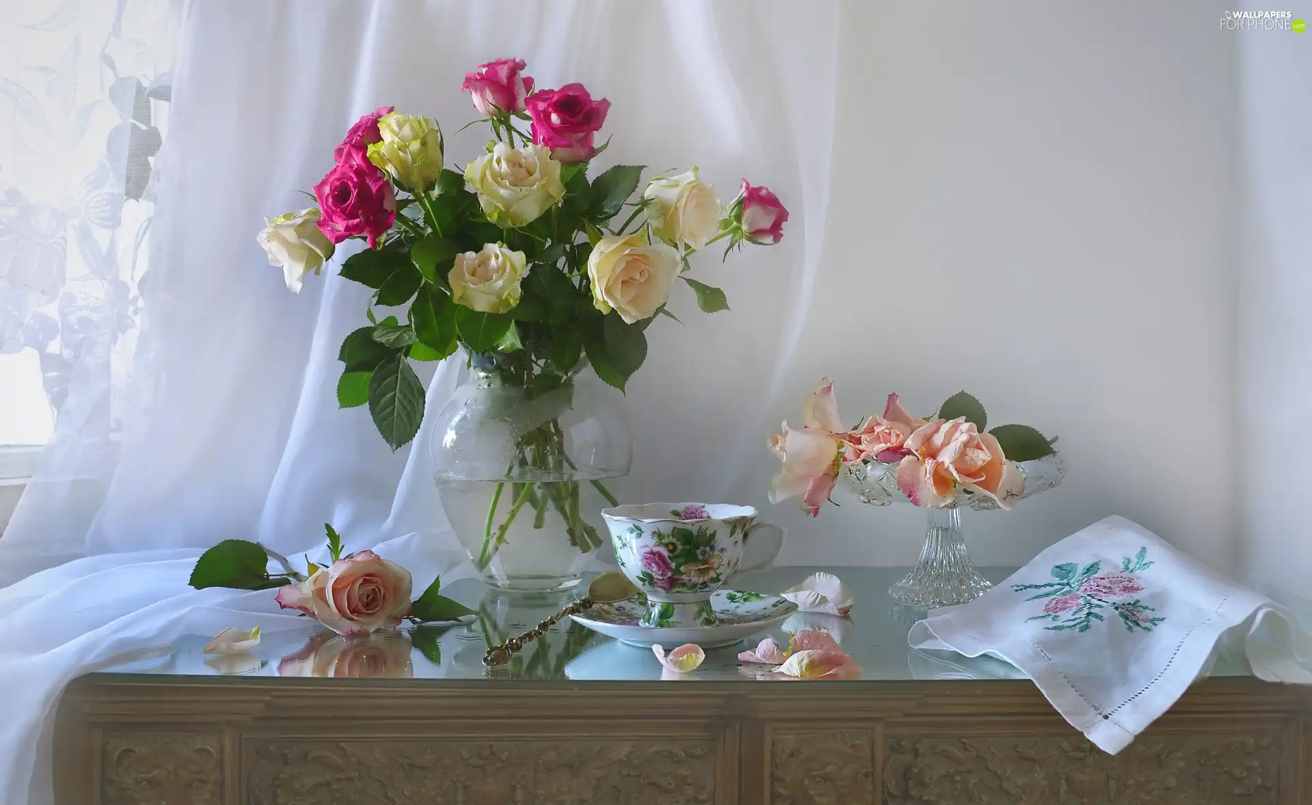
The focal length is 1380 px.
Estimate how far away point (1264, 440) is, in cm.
108.6
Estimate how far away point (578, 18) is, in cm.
108.2
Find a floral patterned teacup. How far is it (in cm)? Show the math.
Pixel: (688, 554)
Endpoints: (618, 561), (782, 544)
Apparent span = sqrt((782 - 618)^2 + (561 - 544)^2) = 165 px
True span ≈ 10.3 cm
Depth = focal length * true span / apparent span = 1380 * 10.3 / 165 = 86.1 cm
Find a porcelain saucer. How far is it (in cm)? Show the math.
Pixel: (724, 631)
Endpoints: (575, 620), (795, 610)
Apparent span = sqrt((795 - 575)^2 + (620 - 610)^2) = 220 px
True span ≈ 14.2 cm
Depth = focal length * true span / apparent span = 1380 * 14.2 / 220 = 89.1 cm
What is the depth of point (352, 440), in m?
1.10
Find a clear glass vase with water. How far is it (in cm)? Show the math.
Pixel: (529, 471)
Endpoints: (526, 589), (529, 363)
Apparent span = sqrt((529 - 526)^2 + (589 - 363)^2) = 226 px
True span ≈ 15.9 cm
Depth = focal length * true span / apparent span = 1380 * 15.9 / 226 = 97.1 cm
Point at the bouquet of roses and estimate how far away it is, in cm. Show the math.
Pixel: (507, 244)
Endpoints: (275, 263), (786, 216)
Apparent span = sqrt((786 - 275)^2 + (263 - 216)^2) = 513 px
True span ≈ 34.5 cm
Depth = focal length * true span / apparent span = 1380 * 34.5 / 513 = 92.8 cm
